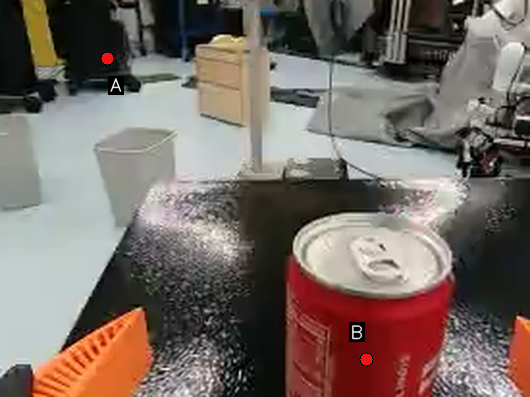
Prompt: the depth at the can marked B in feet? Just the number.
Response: 0.5

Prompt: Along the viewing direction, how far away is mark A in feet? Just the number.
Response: 15.3

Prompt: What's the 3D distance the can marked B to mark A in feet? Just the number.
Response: 16.2

